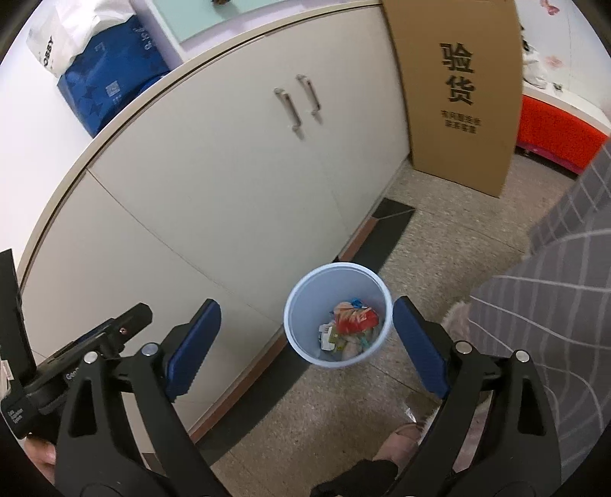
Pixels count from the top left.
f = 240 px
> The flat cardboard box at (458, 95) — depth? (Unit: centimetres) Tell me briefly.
Close to 56.7 cm.
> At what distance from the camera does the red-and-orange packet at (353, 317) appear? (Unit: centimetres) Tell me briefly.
Looks like 62.1 cm.
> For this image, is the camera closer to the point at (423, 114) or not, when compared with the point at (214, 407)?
no
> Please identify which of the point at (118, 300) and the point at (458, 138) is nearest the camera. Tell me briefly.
Looks like the point at (118, 300).
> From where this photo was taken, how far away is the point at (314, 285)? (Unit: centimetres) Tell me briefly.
Somewhere near 59.7 cm.
